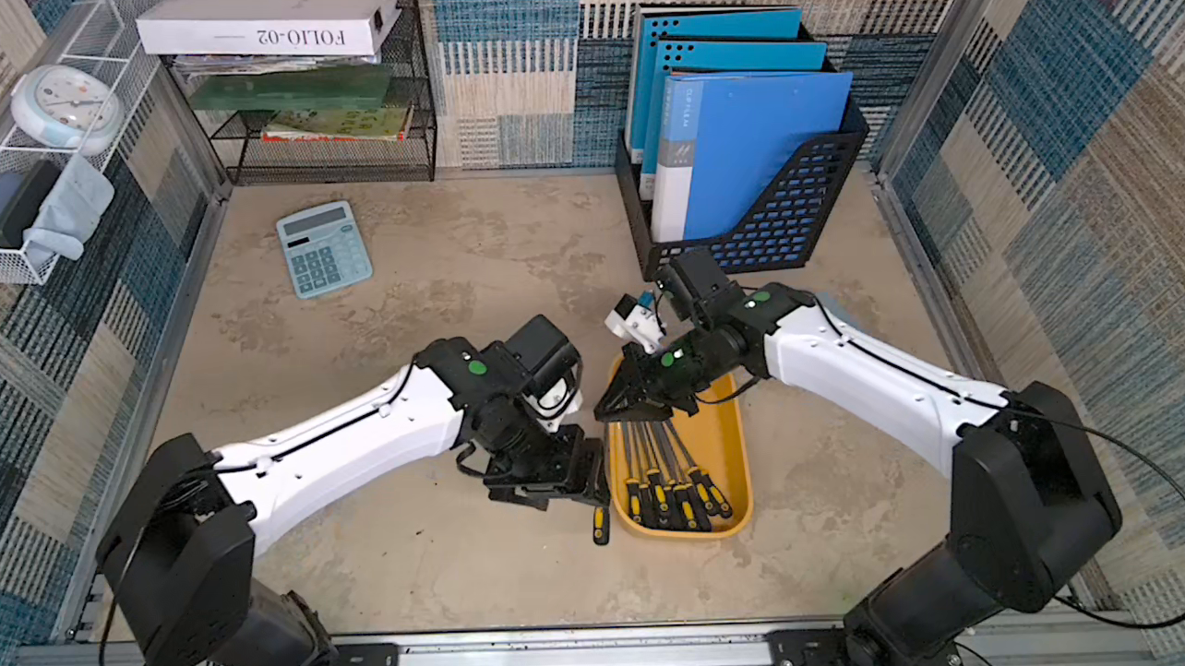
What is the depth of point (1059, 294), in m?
0.877
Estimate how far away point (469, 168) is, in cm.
126.0
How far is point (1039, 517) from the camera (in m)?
0.449
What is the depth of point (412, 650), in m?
0.786
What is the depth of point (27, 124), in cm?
73.3
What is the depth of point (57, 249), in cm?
66.8
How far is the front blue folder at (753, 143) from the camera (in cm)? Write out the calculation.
Edge pixels: (753, 71), (753, 215)
Real size ~ 19.7 cm
Size in the image = 215 - 71 = 144 px
Focal length ~ 700 px
Depth = focal length * real size / size in the image = 700 * 19.7 / 144 = 95.8 cm
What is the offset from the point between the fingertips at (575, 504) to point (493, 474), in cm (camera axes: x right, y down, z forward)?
-8.7, -4.8, -4.6
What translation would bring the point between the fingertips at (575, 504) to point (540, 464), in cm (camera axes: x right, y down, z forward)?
-4.0, -6.9, -7.9
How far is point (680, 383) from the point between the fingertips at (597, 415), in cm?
12.6
